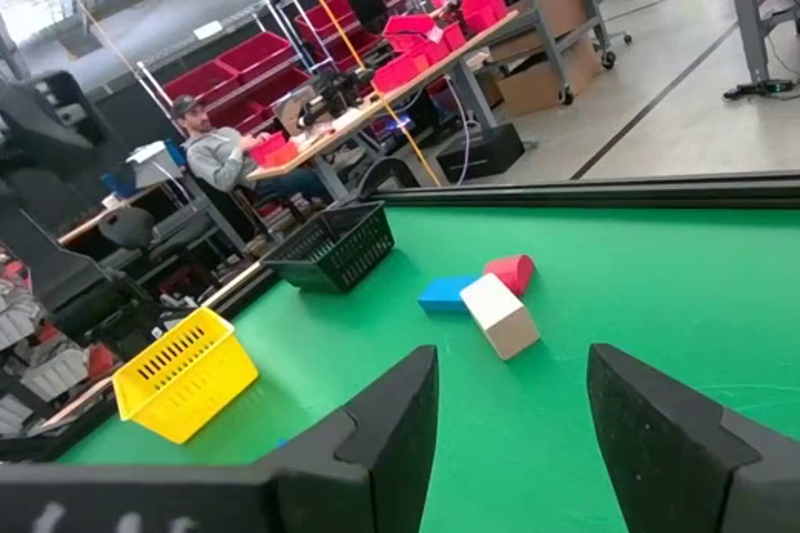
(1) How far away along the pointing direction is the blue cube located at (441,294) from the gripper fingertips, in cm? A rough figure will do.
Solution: The approach-axis offset between the TCP and the blue cube located at (441,294) is 29 centimeters.
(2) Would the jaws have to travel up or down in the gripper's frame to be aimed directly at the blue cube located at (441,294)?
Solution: To aim directly at the blue cube located at (441,294), the end effector must shift, in its own frame, down.
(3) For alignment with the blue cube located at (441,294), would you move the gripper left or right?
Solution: With respect to the fingers, the blue cube located at (441,294) is located on the left.
